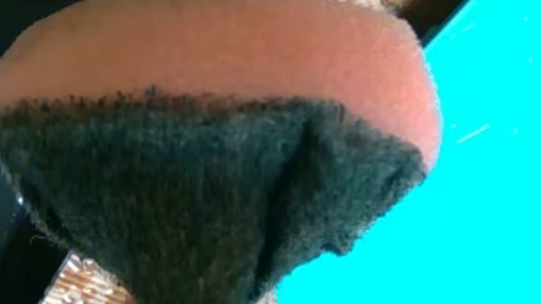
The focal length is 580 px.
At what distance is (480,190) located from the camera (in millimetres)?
234

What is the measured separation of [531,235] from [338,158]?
0.219 m

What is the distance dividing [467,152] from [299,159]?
17.2cm

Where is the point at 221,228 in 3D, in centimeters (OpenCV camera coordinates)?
(-0.5, 0.8, 6.3)

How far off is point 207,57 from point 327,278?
190mm

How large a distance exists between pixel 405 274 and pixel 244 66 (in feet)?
0.677

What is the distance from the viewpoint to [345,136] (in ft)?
0.210

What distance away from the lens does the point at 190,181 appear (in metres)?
0.061

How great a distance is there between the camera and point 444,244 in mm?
246

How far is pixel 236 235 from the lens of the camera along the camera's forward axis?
0.209 ft

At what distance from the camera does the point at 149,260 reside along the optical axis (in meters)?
0.064

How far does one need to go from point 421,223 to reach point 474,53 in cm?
7.2

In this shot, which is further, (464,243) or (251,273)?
(464,243)

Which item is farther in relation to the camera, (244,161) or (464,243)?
(464,243)

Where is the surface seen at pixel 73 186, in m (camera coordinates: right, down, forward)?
(-0.022, 0.004, 0.061)

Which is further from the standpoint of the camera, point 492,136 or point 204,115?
point 492,136

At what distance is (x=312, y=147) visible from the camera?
0.207 feet

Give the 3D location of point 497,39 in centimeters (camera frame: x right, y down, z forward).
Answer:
(7.3, -3.7, 19.7)

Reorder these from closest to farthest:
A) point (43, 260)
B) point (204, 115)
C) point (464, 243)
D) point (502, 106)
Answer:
1. point (204, 115)
2. point (43, 260)
3. point (502, 106)
4. point (464, 243)

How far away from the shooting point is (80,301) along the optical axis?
0.712 ft

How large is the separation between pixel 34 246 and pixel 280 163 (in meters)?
0.145

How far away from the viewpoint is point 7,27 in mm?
152

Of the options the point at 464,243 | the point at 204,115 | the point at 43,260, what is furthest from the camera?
the point at 464,243
